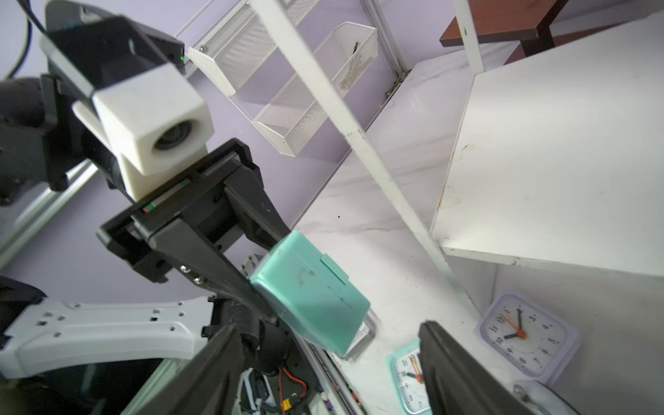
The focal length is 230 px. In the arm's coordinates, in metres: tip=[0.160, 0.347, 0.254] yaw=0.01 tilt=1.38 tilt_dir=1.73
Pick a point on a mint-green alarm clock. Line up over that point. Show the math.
Mint-green alarm clock: pixel (404, 363)
Going straight down, the gripper lands at: (411, 384)
Offset right in the picture ≈ -0.056 m
Offset up in the picture ≈ 0.055 m
Picture right, in the arm's axes = (cos(yaw), sin(yaw)) = (cos(0.01), sin(0.01)) = (1.000, 0.010)
Picture up, in the arm's axes = (-sin(yaw), cos(yaw)) = (-0.010, 1.000)
Move = offset right × picture right + offset up × picture up = -0.056 × (1.000, 0.010) + 0.055 × (-0.010, 1.000) = (-0.057, 0.054) m
Target = tip + move = (0.160, 0.347) + (-0.057, 0.054) = (0.103, 0.401) m
Distance to move = √((-0.057)² + 0.054²) = 0.079 m
Lined up already (within 0.02 m)? 0.079 ≥ 0.02, so no
